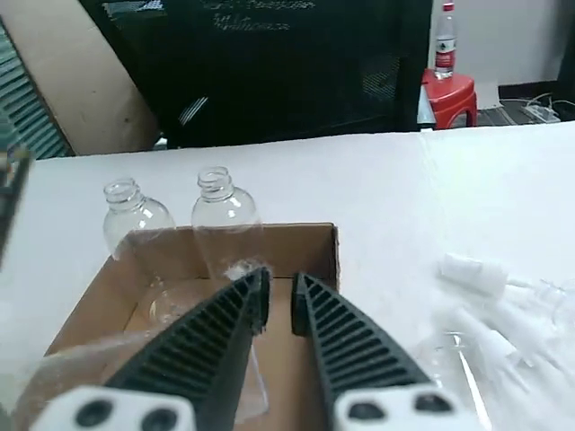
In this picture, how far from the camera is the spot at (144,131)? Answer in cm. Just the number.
192

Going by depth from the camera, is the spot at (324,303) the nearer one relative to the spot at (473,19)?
yes

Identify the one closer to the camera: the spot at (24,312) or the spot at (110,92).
spot at (24,312)

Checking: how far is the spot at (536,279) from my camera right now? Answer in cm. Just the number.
29

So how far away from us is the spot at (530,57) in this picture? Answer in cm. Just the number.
211

